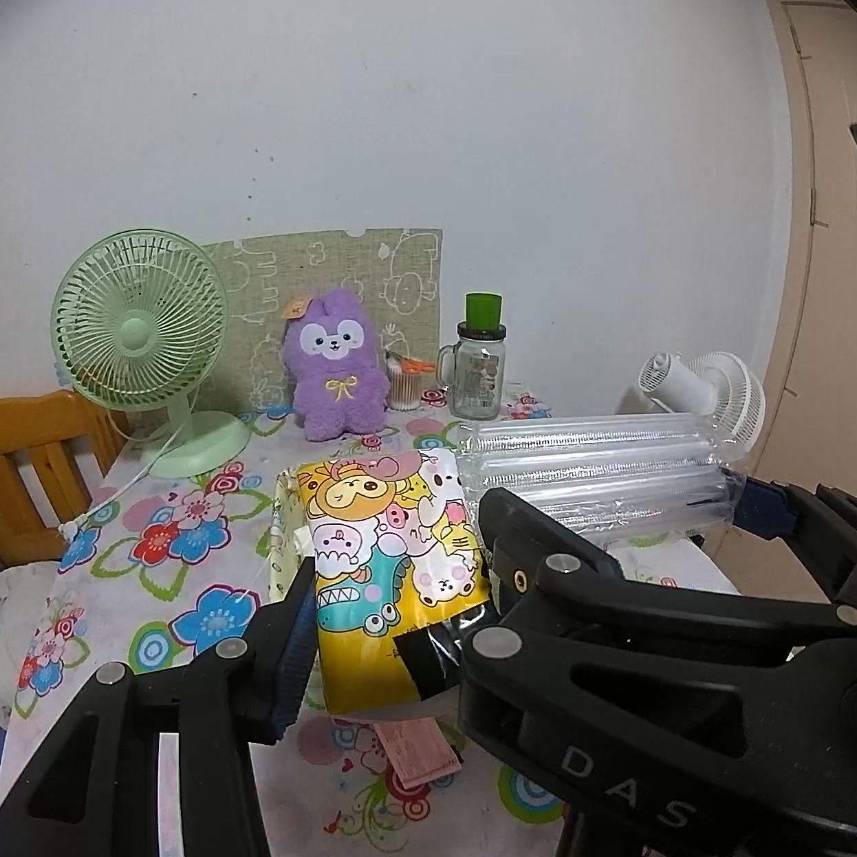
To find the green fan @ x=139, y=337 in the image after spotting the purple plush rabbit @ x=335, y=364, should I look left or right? Left
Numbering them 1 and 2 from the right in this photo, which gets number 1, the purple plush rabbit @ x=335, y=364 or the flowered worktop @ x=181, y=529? The purple plush rabbit
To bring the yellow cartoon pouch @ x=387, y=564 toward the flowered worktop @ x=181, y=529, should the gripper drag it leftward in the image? Yes
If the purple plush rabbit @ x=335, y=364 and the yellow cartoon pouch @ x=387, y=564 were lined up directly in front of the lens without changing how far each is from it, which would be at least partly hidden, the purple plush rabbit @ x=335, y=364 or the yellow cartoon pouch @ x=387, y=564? The purple plush rabbit
